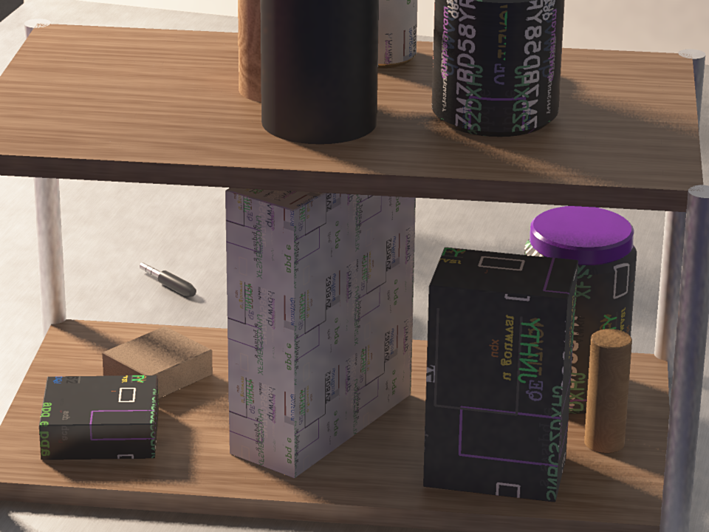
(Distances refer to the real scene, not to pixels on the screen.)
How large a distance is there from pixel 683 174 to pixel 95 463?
479 mm

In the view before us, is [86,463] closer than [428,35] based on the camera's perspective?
Yes

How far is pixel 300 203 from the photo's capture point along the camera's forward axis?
149.5cm

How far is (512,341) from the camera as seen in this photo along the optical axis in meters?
1.505

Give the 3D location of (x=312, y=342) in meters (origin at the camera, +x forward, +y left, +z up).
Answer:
(1.549, 0.030, -0.054)

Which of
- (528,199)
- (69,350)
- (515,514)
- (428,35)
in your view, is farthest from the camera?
(428,35)

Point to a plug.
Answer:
[170,281]

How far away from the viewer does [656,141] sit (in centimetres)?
148.9

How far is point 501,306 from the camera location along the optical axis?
1495 mm

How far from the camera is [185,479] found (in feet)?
5.171

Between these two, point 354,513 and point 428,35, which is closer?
point 354,513

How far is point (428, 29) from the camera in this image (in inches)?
96.63

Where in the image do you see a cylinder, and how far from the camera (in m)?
(608, 390), 1.592 m

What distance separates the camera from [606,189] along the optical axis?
142.1 cm

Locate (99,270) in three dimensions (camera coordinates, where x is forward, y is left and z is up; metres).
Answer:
(1.916, 0.223, -0.004)

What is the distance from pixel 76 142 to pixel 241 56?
142 mm

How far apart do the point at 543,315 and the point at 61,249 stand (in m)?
0.461

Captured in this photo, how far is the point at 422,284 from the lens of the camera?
74.68 inches

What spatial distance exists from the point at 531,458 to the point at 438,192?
223 mm
